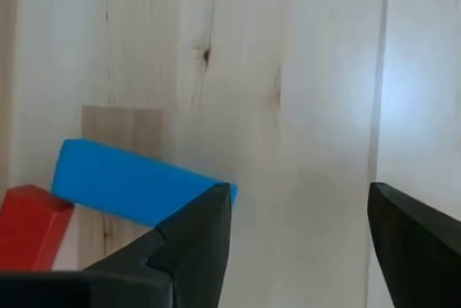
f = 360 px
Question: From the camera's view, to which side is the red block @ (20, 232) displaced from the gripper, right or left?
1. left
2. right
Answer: 1.

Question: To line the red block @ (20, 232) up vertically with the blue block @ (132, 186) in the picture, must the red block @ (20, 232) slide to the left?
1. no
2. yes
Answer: 1.

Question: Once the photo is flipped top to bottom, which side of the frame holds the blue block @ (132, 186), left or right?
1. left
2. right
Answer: 1.

